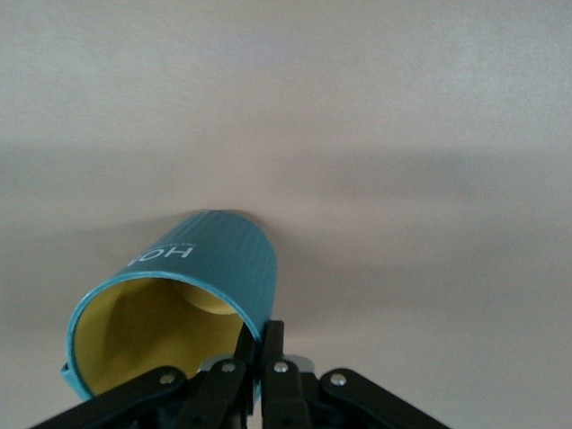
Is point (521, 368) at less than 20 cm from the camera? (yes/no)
no
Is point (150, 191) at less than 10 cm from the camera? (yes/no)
no
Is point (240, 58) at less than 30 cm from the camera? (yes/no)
yes
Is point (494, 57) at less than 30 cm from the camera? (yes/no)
yes
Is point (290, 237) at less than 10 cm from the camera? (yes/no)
no
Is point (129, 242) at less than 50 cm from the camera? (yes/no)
yes
